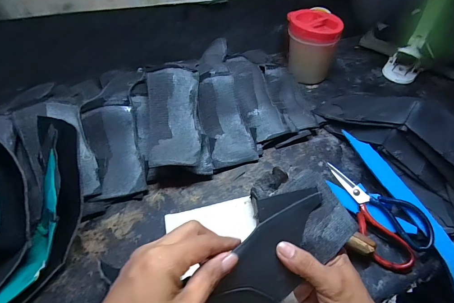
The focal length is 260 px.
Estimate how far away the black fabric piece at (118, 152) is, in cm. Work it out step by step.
Edge pixels: (105, 106), (124, 196)
Real span ≈ 15.7 cm
Apparent span = √((124 − 105)² + (196 − 106)²) = 92 px
Distance from the camera = focal length × real span ÷ apparent span = 260 × 15.7 ÷ 92 = 44.4 cm
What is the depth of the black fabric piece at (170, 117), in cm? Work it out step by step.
Edge pixels: (173, 68), (174, 165)
Real span ≈ 16.9 cm
Apparent span = √((174 − 173)² + (165 − 68)²) = 97 px
Distance from the camera = focal length × real span ÷ apparent span = 260 × 16.9 ÷ 97 = 45.3 cm
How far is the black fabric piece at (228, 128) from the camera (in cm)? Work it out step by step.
Edge pixels: (212, 76), (237, 164)
Real span ≈ 17.3 cm
Apparent span = √((237 − 212)² + (164 − 76)²) = 91 px
Distance from the camera = focal length × real span ÷ apparent span = 260 × 17.3 ÷ 91 = 49.4 cm
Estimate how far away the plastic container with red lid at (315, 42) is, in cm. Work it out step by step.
Edge pixels: (314, 9), (314, 84)
Real span ≈ 18.6 cm
Apparent span = 84 − 9 = 75 px
Distance from the camera = focal length × real span ÷ apparent span = 260 × 18.6 ÷ 75 = 64.5 cm
